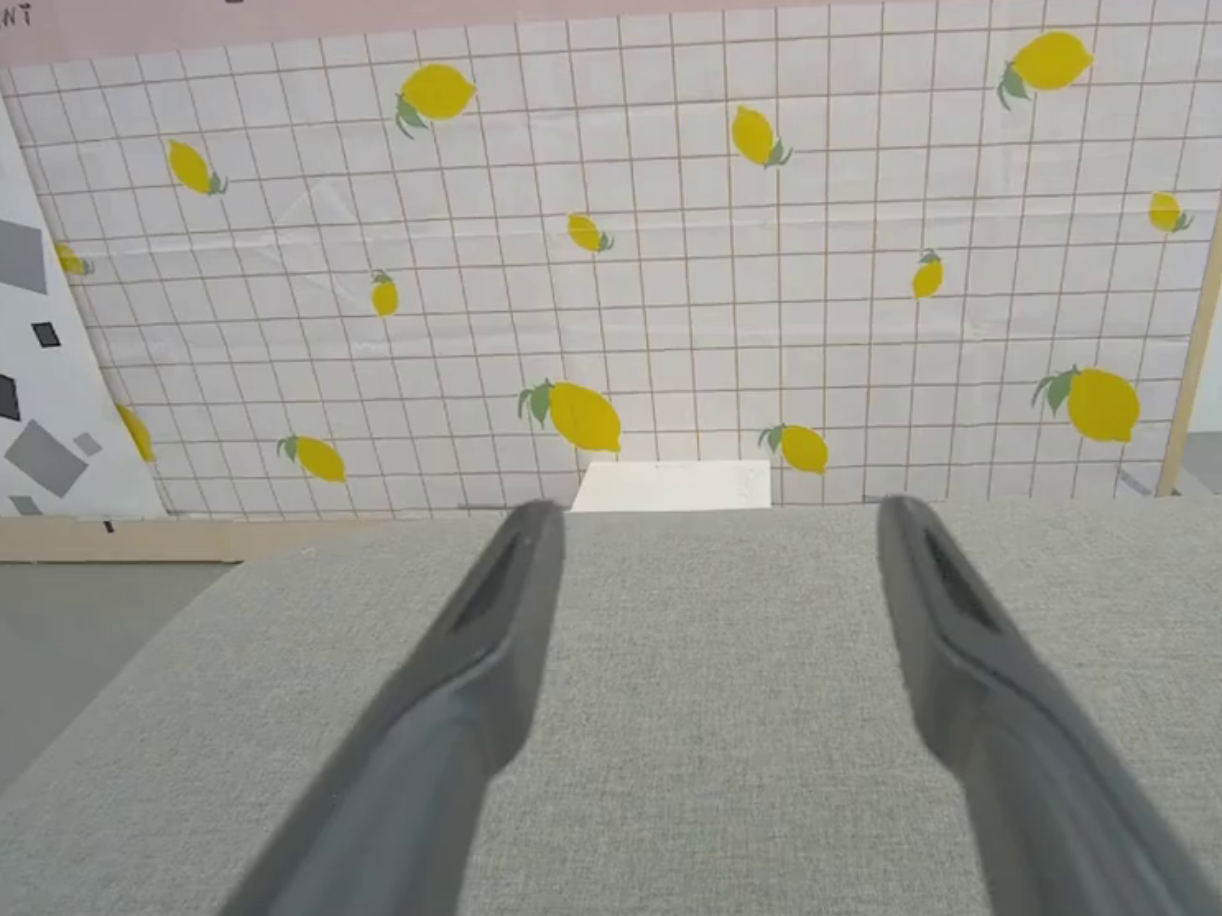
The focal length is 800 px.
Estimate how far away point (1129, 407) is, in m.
0.882
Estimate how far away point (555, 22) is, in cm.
72.7
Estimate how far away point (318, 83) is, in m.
0.758
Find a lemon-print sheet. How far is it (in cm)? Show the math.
Position in the image: (803, 237)
Endpoints: (71, 273), (1207, 242)
Apparent span = √((1207 − 71)² + (273 − 242)²) = 1136 px
Actual span ≈ 120.5 cm
Depth = focal length × actual span ÷ apparent span = 800 × 120.5 ÷ 1136 = 84.9 cm
